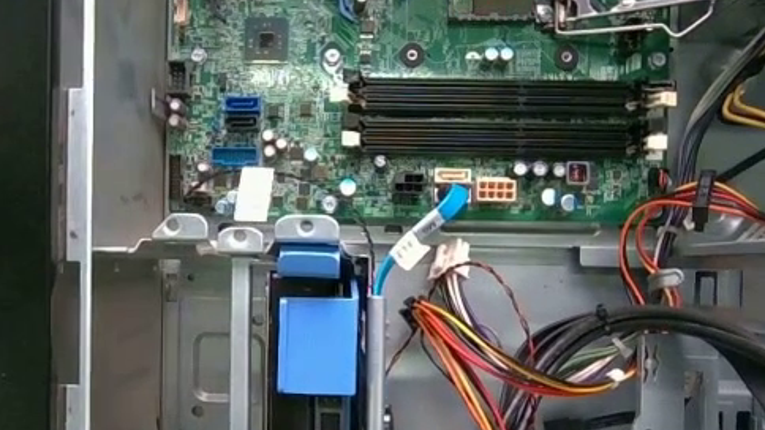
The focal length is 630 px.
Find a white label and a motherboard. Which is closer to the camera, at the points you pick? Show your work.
White label: at (258, 179), depth ≈ 25.4 cm
Motherboard: at (367, 49), depth ≈ 30.9 cm
Compare the depths: 25.4 < 30.9
Closer: white label
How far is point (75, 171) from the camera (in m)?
0.16
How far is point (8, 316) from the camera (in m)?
0.16
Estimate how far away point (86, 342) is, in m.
0.16
